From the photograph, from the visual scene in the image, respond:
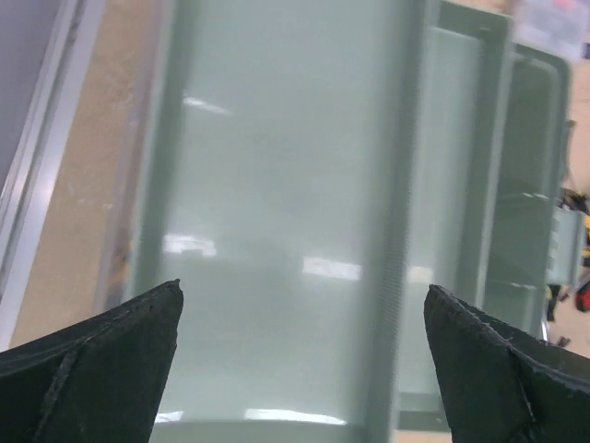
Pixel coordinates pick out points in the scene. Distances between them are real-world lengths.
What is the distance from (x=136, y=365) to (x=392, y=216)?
8.02 inches

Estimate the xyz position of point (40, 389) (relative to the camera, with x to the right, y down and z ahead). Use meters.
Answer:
(-0.046, 0.031, 0.075)

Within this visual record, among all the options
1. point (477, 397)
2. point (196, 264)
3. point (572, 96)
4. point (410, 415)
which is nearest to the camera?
point (477, 397)

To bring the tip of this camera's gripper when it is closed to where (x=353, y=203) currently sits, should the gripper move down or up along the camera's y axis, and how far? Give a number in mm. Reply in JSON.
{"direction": "up", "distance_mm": 38}

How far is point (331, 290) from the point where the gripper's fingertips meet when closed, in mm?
132

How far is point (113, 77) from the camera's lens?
456 millimetres

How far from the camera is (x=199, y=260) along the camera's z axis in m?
0.26

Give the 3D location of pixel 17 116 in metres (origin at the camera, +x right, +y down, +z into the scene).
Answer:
(-0.306, -0.116, 0.461)

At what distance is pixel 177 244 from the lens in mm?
260

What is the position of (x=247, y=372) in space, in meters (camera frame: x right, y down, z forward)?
(-0.031, 0.100, 0.265)

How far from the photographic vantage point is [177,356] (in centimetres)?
25.8

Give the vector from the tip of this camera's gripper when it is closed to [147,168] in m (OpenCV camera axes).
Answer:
(-0.085, -0.055, 0.079)

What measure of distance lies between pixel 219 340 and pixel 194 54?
0.19m

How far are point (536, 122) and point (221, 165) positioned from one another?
1.326 ft

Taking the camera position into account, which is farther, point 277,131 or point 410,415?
point 410,415

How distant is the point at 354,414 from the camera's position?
274mm

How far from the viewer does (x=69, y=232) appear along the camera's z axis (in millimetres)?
445

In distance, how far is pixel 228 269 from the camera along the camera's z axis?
0.27 m

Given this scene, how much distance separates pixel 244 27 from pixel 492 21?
0.24 meters

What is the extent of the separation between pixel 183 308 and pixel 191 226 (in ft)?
0.17

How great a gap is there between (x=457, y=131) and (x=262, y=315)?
10.02 inches

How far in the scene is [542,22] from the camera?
0.50m

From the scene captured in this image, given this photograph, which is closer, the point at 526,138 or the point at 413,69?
the point at 413,69

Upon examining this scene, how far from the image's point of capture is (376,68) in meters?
0.28

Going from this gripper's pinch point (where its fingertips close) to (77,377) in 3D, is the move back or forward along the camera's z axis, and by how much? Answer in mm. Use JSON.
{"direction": "back", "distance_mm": 63}

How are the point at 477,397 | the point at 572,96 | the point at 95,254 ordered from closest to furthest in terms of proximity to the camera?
the point at 477,397
the point at 95,254
the point at 572,96

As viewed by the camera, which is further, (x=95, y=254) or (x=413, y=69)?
(x=95, y=254)
